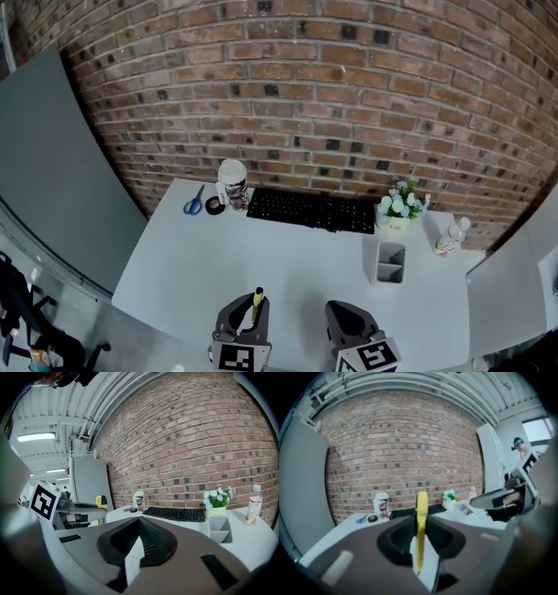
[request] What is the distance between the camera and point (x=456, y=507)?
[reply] 41.3 centimetres
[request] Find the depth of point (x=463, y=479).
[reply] 73.2 centimetres
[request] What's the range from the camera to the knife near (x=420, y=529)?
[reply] 9.6 centimetres
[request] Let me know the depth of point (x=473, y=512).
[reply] 31.4 centimetres
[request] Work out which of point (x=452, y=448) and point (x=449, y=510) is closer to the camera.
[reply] point (x=449, y=510)
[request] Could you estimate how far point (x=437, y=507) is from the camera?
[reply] 55.1 centimetres
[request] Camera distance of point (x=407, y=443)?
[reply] 53.2 centimetres
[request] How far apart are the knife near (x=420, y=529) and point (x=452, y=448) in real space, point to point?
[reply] 84.3 centimetres
